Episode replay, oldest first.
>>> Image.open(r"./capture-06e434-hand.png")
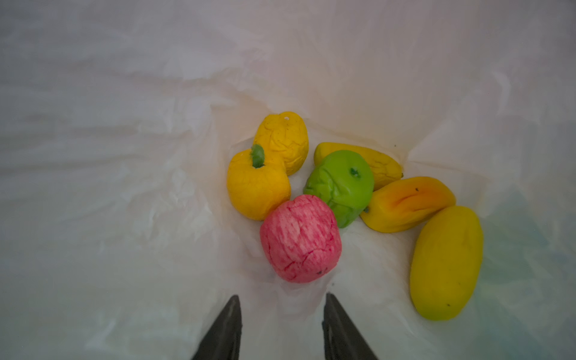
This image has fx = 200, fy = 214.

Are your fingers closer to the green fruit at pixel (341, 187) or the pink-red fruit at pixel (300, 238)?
pink-red fruit
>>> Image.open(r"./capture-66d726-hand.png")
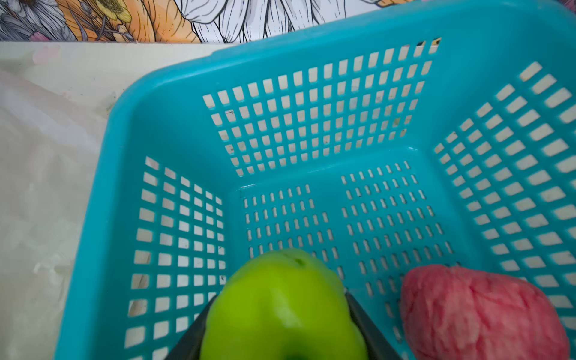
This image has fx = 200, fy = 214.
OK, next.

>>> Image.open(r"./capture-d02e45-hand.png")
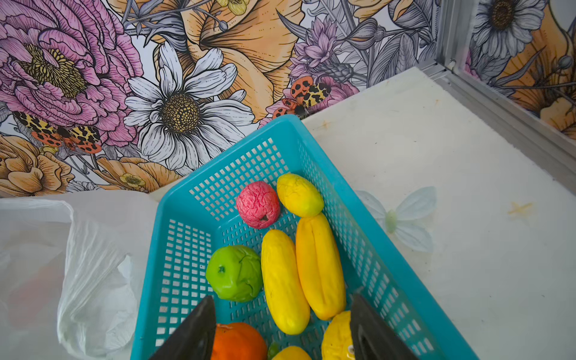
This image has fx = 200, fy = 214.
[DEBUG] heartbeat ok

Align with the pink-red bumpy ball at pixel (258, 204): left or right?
left
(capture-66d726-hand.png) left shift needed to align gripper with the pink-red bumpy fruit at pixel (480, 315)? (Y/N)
N
